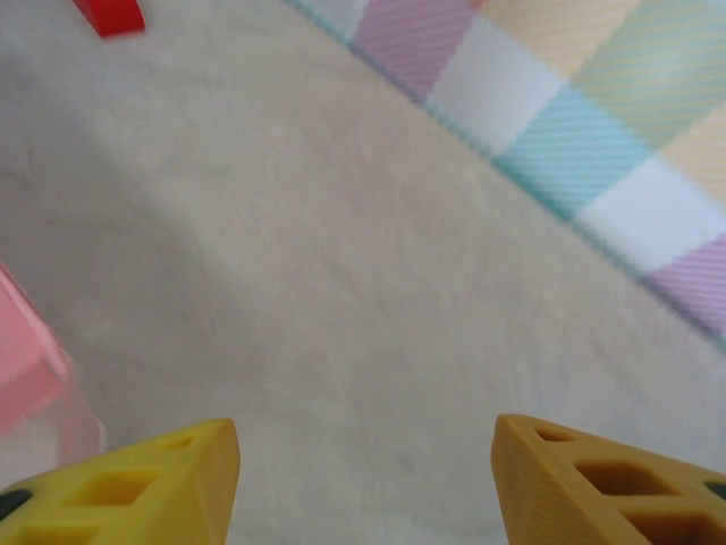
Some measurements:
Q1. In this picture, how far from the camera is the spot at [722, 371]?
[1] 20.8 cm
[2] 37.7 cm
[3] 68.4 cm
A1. [2] 37.7 cm

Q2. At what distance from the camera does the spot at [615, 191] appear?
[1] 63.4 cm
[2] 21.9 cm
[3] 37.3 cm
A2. [3] 37.3 cm

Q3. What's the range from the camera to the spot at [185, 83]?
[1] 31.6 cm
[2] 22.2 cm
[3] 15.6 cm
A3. [1] 31.6 cm

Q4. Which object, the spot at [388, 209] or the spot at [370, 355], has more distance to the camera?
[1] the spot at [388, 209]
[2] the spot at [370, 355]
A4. [1] the spot at [388, 209]

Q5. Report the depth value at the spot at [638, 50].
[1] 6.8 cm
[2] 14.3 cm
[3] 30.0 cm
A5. [3] 30.0 cm

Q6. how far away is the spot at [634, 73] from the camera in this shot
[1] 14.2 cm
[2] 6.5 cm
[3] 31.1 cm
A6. [3] 31.1 cm

